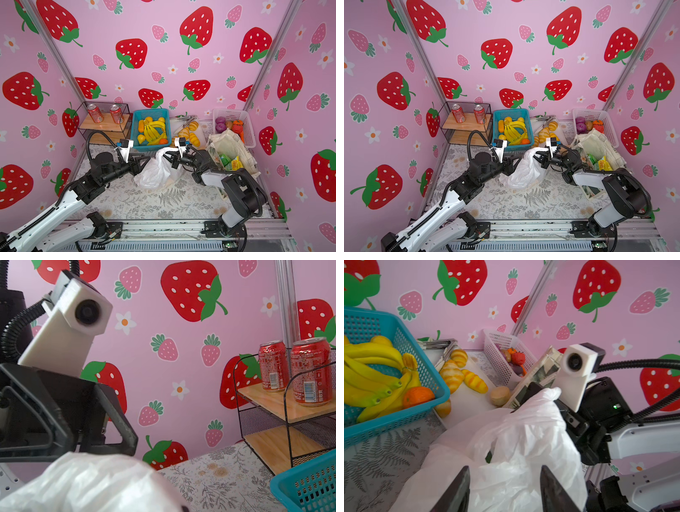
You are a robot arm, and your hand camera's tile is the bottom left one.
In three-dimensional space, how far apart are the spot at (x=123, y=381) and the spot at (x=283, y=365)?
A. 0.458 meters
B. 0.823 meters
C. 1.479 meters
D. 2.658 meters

A.

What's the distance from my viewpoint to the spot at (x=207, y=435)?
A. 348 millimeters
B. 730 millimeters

B.

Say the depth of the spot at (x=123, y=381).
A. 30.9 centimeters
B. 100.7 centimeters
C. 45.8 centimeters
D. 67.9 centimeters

D.

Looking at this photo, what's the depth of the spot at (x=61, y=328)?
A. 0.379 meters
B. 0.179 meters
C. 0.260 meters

B.

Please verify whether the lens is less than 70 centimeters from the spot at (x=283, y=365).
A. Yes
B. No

A.

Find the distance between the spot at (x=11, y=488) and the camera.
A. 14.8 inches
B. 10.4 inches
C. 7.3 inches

A.

